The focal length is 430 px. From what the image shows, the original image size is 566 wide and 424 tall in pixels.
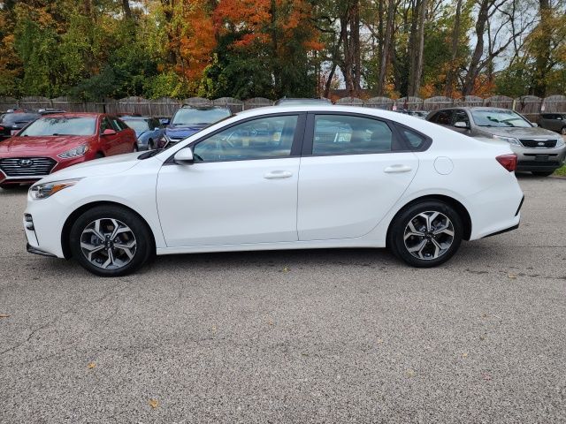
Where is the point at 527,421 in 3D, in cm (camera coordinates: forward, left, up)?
(229, -131, -112)

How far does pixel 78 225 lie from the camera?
13.6 feet

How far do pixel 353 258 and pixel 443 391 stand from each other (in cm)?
231

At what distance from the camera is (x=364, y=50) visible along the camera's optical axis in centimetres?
5028

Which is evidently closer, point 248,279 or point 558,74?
point 248,279

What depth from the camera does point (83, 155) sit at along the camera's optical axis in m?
8.67

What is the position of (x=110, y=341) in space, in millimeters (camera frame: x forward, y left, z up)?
(3121, 1257, -942)

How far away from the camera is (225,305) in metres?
3.67

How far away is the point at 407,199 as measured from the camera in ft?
14.0

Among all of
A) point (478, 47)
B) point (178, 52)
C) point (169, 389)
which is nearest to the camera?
point (169, 389)

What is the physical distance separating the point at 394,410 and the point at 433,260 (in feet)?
7.51

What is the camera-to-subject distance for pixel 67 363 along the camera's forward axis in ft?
9.37

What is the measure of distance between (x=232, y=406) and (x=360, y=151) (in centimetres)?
276

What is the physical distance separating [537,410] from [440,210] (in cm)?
223

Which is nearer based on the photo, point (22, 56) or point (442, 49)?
point (22, 56)

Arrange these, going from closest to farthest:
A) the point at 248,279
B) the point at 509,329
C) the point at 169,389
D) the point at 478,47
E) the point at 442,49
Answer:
the point at 169,389
the point at 509,329
the point at 248,279
the point at 478,47
the point at 442,49

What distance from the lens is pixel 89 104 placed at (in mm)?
29344

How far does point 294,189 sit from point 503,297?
2.09 meters

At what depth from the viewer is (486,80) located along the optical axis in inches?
1934

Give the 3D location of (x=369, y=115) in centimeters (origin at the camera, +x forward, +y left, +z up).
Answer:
(439, -88, 99)

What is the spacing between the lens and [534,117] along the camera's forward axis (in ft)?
93.2

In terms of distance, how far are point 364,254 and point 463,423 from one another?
267 centimetres
